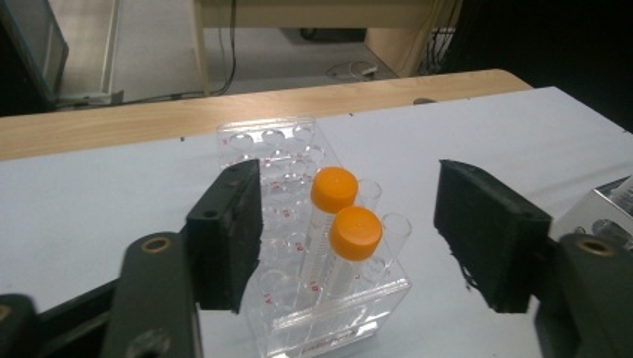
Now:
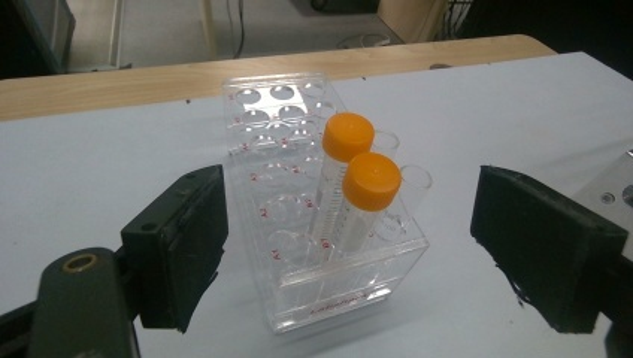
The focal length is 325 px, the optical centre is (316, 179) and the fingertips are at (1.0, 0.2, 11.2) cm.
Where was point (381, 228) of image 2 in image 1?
[367, 271]
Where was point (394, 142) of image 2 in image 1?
[377, 191]
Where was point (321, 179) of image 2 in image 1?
[310, 225]
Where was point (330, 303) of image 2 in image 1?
[320, 342]
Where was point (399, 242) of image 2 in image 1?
[384, 283]
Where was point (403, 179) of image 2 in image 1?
[385, 228]
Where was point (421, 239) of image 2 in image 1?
[405, 280]
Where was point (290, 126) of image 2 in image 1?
[280, 166]
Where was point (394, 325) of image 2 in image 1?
out of view
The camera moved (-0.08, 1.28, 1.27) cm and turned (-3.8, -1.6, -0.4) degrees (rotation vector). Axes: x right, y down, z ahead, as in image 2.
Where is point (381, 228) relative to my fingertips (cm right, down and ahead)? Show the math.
Match in image 1: (367, 271)
Lens distortion: small
With the camera's turn undone = (367, 271) rotated by (3.8, 1.6, 0.4) degrees = (375, 249)
Disparity in y = 249 - 228 = 21 px
Pixels from centre = 249 - 179 = 70 px
Depth = (focal length × move down - pixels from centre × move ahead) / disparity = (325 × 1.28 - 70 × 1.27) / 21 = (416 - 88.9) / 21 = 327.1 / 21 = 15.6 cm
Right of the camera = (x - centre x) × depth / focal length = (381 - 316) × 15.6 / 325 = 3.1 cm
Down from the camera = (y - centre y) × depth / focal length = (228 - 179) × 15.6 / 325 = 2.4 cm
From the fingertips = (right, down, depth) - fingertips = (3.1, 2.4, 15.6) - (1.0, 0.2, 11.2) = (2.1, 2.2, 4.4) cm
Would closing now pinch that exact spot? no
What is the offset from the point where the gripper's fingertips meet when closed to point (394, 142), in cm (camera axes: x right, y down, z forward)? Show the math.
Match in image 1: (377, 191)
Lens distortion: small
With the camera's turn undone = (377, 191) rotated by (3.8, 1.6, 0.4) degrees = (386, 170)
Disparity in y = 170 - 142 = 28 px
Pixels from centre = 170 - 179 = -9 px
Depth = (focal length × move down - pixels from centre × move ahead) / disparity = (325 × 1.28 - (-9) × 1.27) / 28 = (416 - (-11.43)) / 28 = 427.43 / 28 = 15.3 cm
Right of the camera = (x - centre x) × depth / focal length = (394 - 316) × 15.3 / 325 = 3.7 cm
Down from the camera = (y - centre y) × depth / focal length = (142 - 179) × 15.3 / 325 = -1.7 cm
From the fingertips = (right, down, depth) - fingertips = (3.7, -1.7, 15.3) - (1.0, 0.2, 11.2) = (2.7, -1.9, 4.1) cm
Would closing now pinch that exact spot? no
